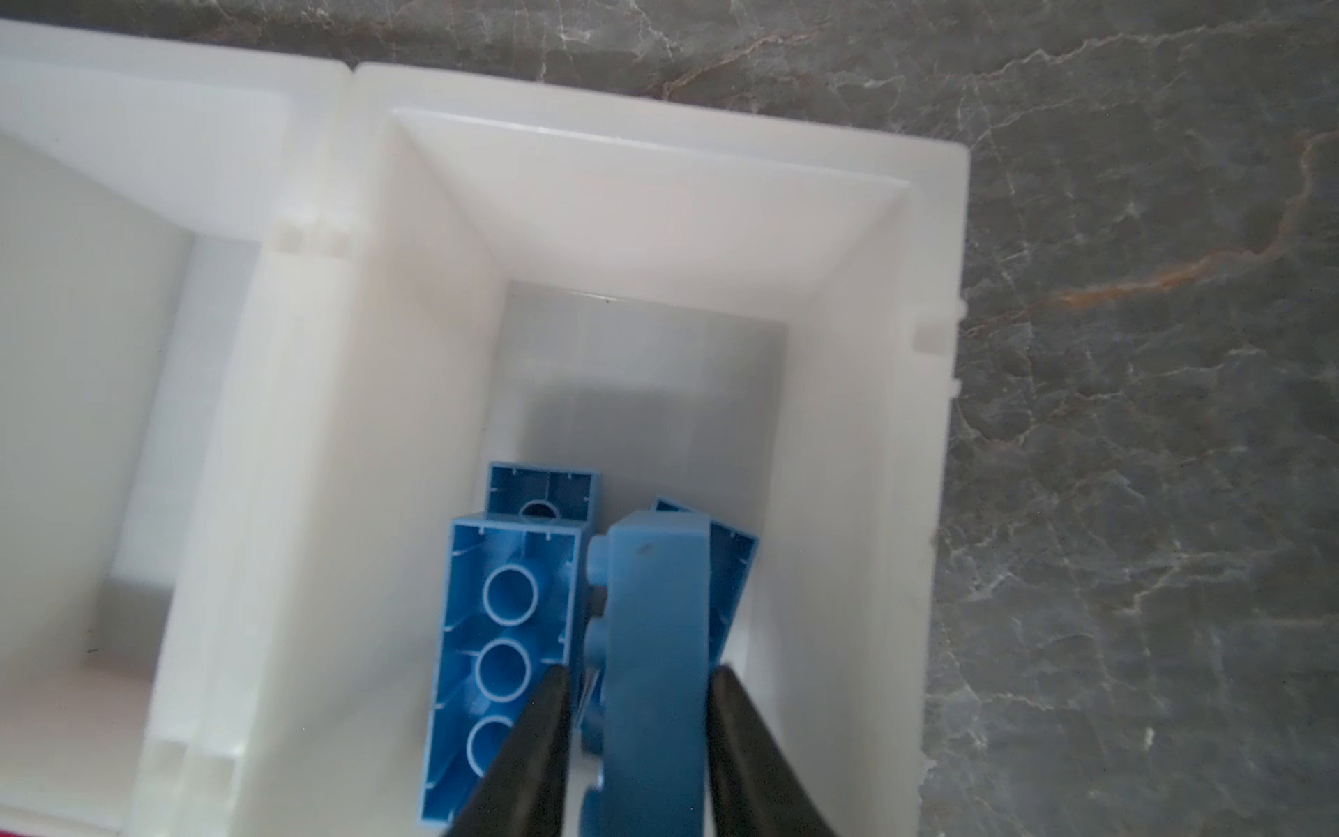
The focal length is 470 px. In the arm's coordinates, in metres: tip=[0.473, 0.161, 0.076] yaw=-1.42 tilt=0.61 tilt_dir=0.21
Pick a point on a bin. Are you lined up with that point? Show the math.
Bin: pixel (652, 167)
Spot straight below the gripper: (637, 686)
Offset right in the image ≈ 0.004 m
Offset up in the image ≈ 0.100 m
Image right, in the arm's axes = (cos(yaw), sin(yaw)) = (cos(-1.42), sin(-1.42)) = (0.150, -0.989)
Image up, in the arm's axes = (-sin(yaw), cos(yaw)) = (0.989, 0.150)
Move = offset right · image right + offset up · image up = 0.004 · (0.150, -0.989) + 0.100 · (0.989, 0.150) = (0.100, 0.011) m
New position = tip + move = (0.473, 0.161) + (0.100, 0.011) = (0.573, 0.172) m
Distance to move = √(0.100² + 0.011²) = 0.101 m
Lined up (within 0.02 m)? 0.101 ≥ 0.02, so no
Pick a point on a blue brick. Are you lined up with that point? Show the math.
Blue brick: pixel (652, 638)
Spot straight below the gripper: (637, 686)
Offset right in the image ≈ 0.003 m
Offset up in the image ≈ 0.014 m
Image right, in the arm's axes = (cos(yaw), sin(yaw)) = (cos(-1.42), sin(-1.42)) = (0.150, -0.989)
Image up, in the arm's axes = (-sin(yaw), cos(yaw)) = (0.989, 0.150)
Move = offset right · image right + offset up · image up = 0.003 · (0.150, -0.989) + 0.014 · (0.989, 0.150) = (0.014, -0.001) m
New position = tip + move = (0.473, 0.161) + (0.014, -0.001) = (0.487, 0.160) m
Distance to move = √(0.014² + (-0.001)²) = 0.014 m
Lined up (within 0.02 m)? 0.014 < 0.02, so yes
